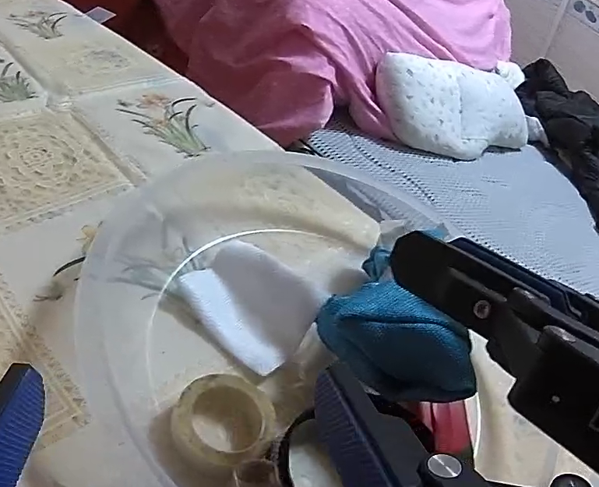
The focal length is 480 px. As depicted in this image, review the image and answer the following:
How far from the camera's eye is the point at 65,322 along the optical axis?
0.173 meters

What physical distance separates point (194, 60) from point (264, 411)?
108.2 centimetres

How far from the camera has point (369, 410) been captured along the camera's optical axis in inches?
3.83

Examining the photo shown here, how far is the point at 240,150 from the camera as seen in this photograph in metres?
0.307

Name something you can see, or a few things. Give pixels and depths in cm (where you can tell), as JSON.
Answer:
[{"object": "small brown cylindrical spool", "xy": [255, 477], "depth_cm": 15.4}, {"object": "clear round plastic basin", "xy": [118, 397]}]

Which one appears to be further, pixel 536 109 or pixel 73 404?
pixel 536 109

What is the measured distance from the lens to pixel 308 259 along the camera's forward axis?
25.6cm

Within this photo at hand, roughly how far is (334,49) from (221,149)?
0.775m

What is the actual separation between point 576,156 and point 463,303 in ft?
5.603

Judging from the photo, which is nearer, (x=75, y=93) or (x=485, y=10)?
(x=75, y=93)

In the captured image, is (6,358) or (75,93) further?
(75,93)

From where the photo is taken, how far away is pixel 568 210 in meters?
1.290

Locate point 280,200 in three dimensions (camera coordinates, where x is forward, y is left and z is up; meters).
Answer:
(0.282, 0.011, 0.025)

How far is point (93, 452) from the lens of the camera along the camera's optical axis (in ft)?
0.465

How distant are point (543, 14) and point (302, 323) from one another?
11.433 ft

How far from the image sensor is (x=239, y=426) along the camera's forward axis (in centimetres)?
16.8

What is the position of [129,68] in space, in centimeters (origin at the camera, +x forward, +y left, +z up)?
(34.3, 12.8, 13.9)

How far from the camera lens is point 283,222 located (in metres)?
0.269
